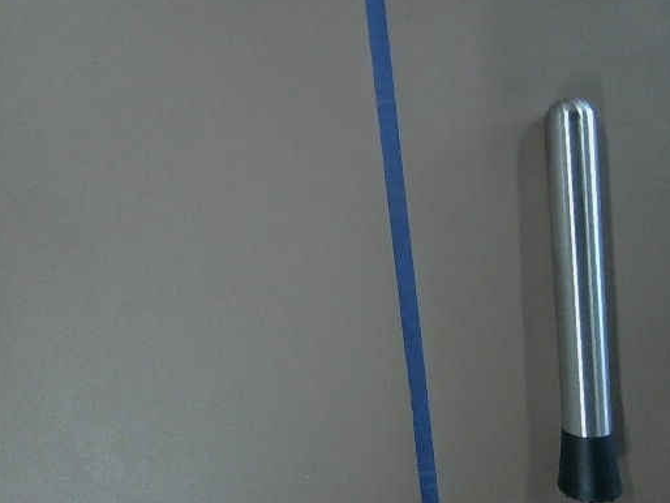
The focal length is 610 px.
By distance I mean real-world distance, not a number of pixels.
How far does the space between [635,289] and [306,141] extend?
0.195 metres

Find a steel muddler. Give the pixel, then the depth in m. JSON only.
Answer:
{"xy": [584, 309], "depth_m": 0.312}

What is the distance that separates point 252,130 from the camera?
31.7 centimetres

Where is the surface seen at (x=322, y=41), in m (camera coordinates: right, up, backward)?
(-0.006, 0.108, -0.311)

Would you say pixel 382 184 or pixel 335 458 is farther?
pixel 335 458

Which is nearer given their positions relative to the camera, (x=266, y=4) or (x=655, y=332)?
(x=266, y=4)

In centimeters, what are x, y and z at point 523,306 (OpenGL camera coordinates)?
(10.2, -3.0, -33.1)

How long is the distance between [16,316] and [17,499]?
0.108 meters

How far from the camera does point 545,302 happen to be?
0.331 metres

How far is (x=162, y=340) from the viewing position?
0.332 m

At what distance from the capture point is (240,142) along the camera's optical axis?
31.8cm

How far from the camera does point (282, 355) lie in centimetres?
33.4

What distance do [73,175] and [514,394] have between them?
0.266 m

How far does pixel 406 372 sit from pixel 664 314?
14.4 cm

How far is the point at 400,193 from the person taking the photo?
322 mm

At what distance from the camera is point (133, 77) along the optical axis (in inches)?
12.32

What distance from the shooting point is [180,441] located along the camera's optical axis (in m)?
0.340
